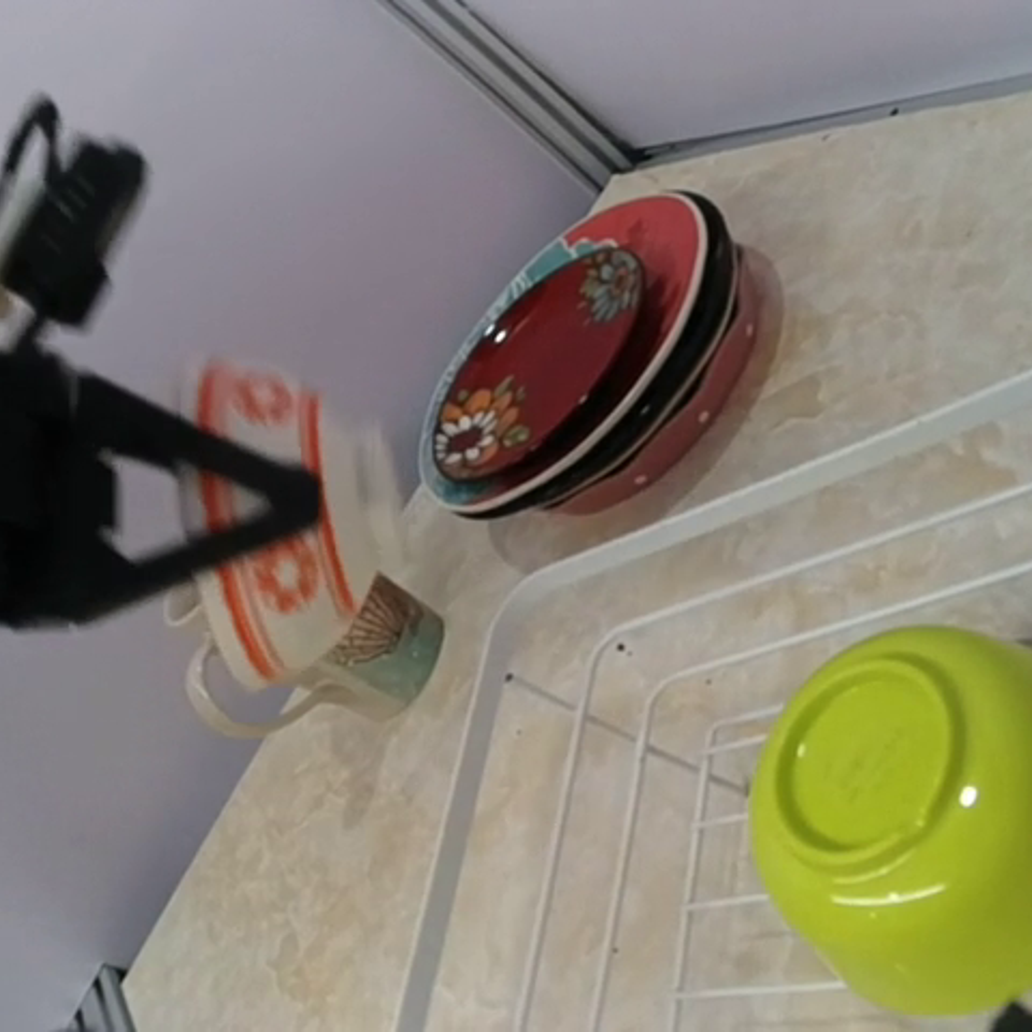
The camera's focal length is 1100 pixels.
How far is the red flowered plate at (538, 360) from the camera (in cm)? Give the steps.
True size: about 15.7 cm
Edge pixels: (467, 479), (612, 247)
Size in pixels = sqrt((612 - 467)^2 + (479 - 247)^2) = 274 px
Depth = focal length * true size / size in pixels = 1100 * 15.7 / 274 = 63.0 cm
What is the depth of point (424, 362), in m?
0.826
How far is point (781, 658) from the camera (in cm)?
42.8
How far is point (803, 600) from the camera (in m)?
0.437
